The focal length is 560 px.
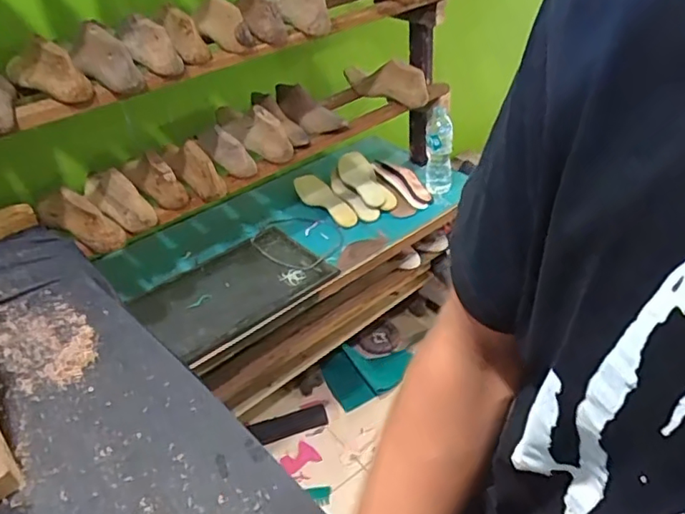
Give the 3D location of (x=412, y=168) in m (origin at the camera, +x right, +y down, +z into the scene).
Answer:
(0.197, -0.249, 1.574)

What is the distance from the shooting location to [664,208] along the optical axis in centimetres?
20.4

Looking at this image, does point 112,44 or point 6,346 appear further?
point 112,44

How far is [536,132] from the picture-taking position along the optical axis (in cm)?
26.7

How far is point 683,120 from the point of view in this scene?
0.20 meters

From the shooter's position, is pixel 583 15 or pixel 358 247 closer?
pixel 583 15

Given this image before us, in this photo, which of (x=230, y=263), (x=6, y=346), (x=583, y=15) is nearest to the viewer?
(x=583, y=15)

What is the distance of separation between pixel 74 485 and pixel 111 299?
0.958 feet

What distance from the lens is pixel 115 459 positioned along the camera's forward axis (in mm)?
591

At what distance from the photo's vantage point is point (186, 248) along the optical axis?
1.33 metres

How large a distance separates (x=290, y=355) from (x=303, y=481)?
0.38 m

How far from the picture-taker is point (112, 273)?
48.25 inches

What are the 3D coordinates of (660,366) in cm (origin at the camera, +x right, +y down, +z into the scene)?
(12.1, 4.2, 21.2)

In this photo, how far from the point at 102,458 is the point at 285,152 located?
0.67 meters

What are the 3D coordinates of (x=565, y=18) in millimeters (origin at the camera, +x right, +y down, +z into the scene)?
(97, -104, 245)

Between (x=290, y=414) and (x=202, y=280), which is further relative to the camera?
(x=290, y=414)

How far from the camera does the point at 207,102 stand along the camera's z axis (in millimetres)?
1315

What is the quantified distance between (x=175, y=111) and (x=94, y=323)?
65.2 cm

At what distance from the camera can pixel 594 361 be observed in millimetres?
241

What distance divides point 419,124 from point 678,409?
138.9 centimetres

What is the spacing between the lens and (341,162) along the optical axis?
1.52 metres

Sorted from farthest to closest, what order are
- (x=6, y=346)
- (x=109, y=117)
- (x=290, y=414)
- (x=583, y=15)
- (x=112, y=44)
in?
1. (x=290, y=414)
2. (x=109, y=117)
3. (x=112, y=44)
4. (x=6, y=346)
5. (x=583, y=15)

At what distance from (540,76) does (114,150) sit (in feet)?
3.78
